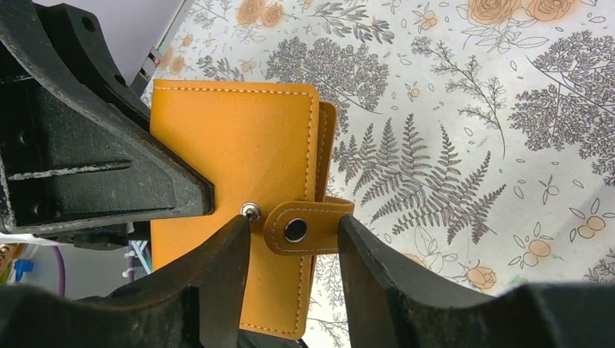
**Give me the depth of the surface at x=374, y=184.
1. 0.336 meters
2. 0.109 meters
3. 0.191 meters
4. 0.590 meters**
1

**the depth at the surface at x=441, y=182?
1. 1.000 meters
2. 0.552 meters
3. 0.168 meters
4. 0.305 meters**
4

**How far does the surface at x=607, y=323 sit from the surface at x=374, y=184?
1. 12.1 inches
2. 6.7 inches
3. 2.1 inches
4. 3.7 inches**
1

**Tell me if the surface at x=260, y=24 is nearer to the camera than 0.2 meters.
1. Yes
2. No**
2

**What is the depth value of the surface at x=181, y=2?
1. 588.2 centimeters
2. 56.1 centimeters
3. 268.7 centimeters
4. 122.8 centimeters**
2

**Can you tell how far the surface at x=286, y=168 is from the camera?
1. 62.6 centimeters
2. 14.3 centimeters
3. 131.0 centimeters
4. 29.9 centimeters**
2

